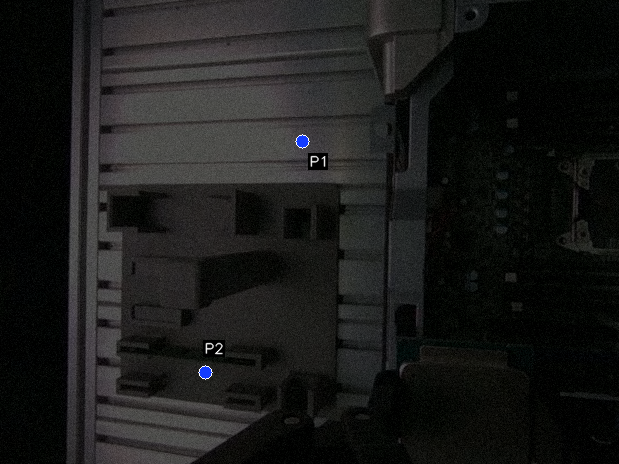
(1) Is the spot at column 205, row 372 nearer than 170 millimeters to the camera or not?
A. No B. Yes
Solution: A
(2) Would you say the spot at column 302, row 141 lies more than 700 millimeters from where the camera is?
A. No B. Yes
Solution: A
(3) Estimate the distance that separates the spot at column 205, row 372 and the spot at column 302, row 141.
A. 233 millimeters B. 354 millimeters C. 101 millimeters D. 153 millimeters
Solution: A
